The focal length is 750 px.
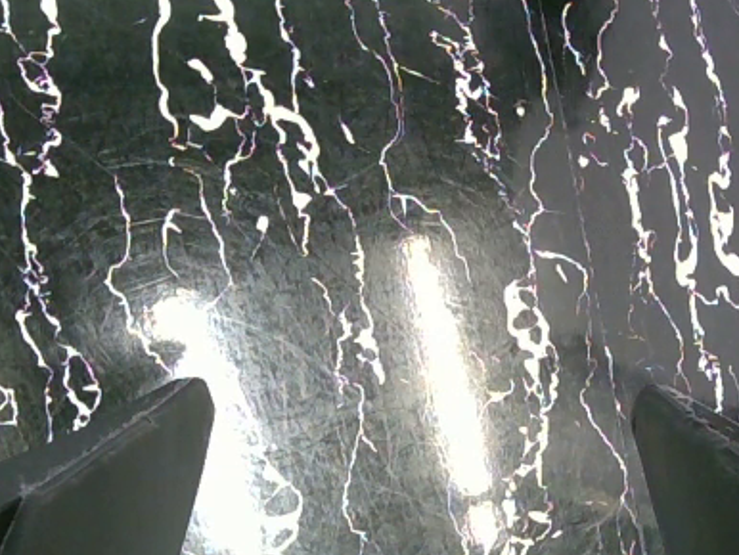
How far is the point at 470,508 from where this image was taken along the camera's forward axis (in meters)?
0.368

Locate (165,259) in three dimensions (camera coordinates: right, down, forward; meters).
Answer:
(-0.082, -0.007, 0.309)

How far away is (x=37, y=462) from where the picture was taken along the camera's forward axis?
0.328ft

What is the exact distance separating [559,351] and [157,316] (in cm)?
21.0

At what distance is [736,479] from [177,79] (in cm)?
27.5

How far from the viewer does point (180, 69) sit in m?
0.316

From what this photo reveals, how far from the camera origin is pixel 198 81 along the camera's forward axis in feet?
1.046

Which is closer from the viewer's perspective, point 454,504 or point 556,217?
point 454,504

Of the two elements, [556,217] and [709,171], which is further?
[709,171]

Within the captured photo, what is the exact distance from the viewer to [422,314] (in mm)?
360

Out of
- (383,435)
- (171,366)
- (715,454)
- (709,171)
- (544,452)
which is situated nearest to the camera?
(715,454)

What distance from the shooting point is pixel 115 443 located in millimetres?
108

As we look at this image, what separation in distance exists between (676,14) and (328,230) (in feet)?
0.900

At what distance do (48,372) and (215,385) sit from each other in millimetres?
63

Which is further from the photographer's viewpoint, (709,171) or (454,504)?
(709,171)

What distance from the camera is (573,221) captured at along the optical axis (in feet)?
1.330

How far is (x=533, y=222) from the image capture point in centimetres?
39.3

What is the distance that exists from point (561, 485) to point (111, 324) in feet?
0.801

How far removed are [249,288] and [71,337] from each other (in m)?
0.072

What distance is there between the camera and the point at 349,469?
34.0cm

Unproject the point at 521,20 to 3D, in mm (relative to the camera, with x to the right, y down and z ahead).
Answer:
(81, -137, 396)

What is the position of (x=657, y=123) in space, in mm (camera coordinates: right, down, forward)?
(173, -93, 439)

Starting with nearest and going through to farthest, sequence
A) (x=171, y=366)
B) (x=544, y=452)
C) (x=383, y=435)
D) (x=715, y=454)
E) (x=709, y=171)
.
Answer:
(x=715, y=454)
(x=171, y=366)
(x=383, y=435)
(x=544, y=452)
(x=709, y=171)
